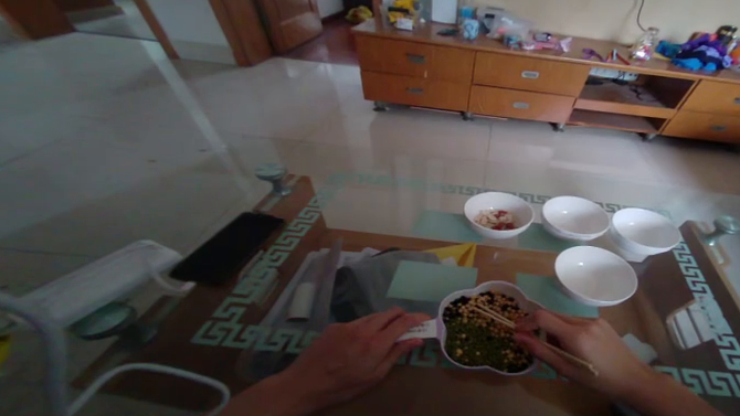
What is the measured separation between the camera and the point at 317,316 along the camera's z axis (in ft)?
2.686

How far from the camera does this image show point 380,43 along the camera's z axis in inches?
60.77

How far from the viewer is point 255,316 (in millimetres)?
827

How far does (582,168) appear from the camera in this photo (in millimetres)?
1620

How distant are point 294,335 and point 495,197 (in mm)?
386

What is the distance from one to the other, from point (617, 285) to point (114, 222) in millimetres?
1586

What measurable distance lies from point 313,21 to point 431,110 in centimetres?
195.0

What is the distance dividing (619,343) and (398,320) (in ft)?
0.800

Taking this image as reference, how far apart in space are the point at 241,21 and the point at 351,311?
7.842ft

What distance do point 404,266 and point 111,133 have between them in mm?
1731

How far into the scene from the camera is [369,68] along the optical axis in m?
1.641

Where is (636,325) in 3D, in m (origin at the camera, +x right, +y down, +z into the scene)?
(0.622, 0.384, 0.682)

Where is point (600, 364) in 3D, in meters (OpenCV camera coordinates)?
(0.216, 0.204, 0.285)

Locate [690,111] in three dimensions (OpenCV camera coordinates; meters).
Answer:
(1.519, -0.635, 1.270)

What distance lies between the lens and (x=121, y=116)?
199.7 centimetres

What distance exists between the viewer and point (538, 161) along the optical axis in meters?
1.677

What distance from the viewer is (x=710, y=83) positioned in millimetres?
1166

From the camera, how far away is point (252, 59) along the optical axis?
2487mm
